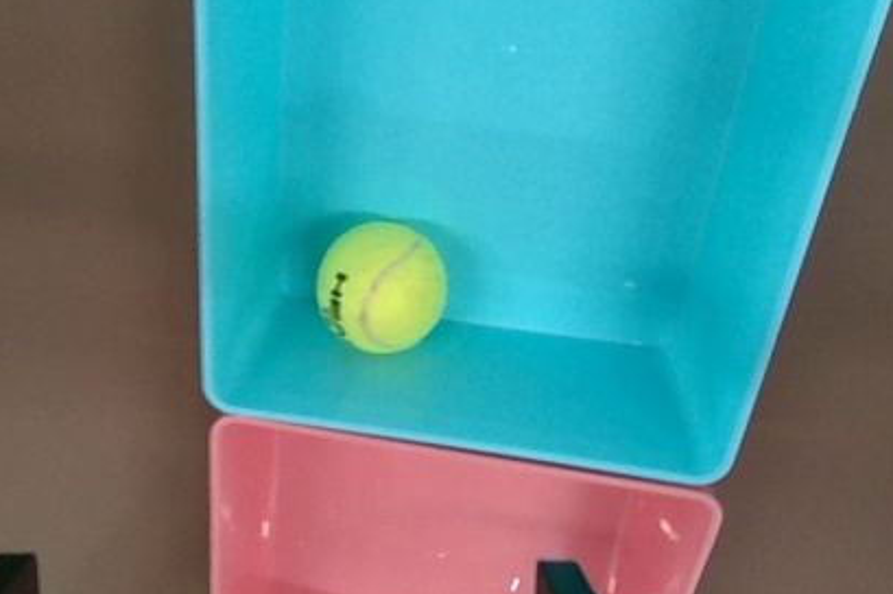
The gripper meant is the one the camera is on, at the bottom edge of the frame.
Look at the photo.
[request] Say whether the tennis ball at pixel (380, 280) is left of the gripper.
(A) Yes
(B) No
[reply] B
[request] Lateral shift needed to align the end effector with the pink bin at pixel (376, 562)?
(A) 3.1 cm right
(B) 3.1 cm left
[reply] A
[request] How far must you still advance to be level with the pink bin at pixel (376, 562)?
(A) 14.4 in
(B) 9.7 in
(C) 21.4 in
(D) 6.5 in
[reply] A
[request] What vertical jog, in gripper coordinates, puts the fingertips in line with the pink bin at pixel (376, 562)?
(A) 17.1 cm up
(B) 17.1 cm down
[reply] B
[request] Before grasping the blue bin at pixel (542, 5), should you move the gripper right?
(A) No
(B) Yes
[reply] B
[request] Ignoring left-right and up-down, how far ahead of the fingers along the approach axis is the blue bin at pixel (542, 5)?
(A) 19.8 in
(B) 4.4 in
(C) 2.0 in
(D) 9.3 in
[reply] D
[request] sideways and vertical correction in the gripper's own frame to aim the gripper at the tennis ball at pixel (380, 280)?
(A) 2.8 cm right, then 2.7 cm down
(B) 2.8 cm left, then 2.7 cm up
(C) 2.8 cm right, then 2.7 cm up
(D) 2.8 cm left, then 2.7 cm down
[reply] C
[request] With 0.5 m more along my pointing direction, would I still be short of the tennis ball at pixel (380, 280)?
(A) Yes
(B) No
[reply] B
